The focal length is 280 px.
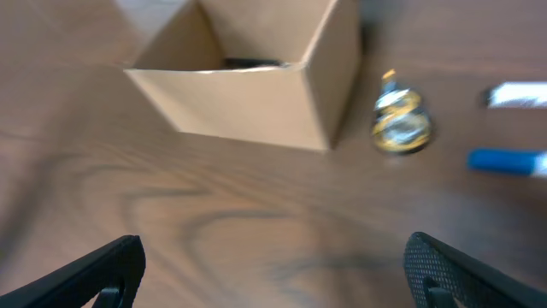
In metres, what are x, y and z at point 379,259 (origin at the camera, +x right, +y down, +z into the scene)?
(0.075, 0.074, 0.191)

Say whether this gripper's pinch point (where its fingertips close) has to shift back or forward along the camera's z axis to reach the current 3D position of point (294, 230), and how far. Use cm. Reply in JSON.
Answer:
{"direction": "forward", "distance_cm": 12.8}

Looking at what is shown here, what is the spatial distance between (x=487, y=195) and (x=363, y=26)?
25.3cm

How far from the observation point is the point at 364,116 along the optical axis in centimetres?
26.8

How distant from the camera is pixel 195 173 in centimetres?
29.6

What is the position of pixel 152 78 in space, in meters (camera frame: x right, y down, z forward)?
(-0.110, -0.069, 0.257)

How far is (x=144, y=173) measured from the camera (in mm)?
322

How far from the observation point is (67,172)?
37.5 cm

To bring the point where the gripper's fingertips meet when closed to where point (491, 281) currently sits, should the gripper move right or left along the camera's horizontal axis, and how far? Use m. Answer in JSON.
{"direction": "right", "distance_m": 0.050}

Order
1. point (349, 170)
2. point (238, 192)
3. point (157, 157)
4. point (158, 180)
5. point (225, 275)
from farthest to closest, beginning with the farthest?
point (157, 157)
point (158, 180)
point (238, 192)
point (349, 170)
point (225, 275)

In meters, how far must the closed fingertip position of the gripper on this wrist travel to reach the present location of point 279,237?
0.133

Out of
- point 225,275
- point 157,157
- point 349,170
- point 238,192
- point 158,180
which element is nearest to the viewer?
point 225,275

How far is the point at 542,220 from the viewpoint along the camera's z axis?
17.4 cm

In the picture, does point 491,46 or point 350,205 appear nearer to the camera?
point 350,205

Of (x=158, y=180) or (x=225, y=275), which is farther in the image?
(x=158, y=180)

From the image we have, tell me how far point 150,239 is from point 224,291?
9.7 cm

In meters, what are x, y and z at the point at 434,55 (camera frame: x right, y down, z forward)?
(0.171, -0.102, 0.287)

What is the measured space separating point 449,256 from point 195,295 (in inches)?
7.81

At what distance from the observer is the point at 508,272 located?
0.164 metres

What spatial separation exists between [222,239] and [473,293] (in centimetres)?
20.2

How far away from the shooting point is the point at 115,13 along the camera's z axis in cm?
74.4

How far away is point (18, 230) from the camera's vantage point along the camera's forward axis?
333 mm

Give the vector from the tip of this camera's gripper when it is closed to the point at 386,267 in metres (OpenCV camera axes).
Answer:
(0.079, 0.043, 0.092)

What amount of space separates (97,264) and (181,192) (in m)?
0.218

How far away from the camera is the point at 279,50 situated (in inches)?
13.67

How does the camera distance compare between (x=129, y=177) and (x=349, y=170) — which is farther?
(x=129, y=177)

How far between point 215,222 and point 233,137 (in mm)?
97
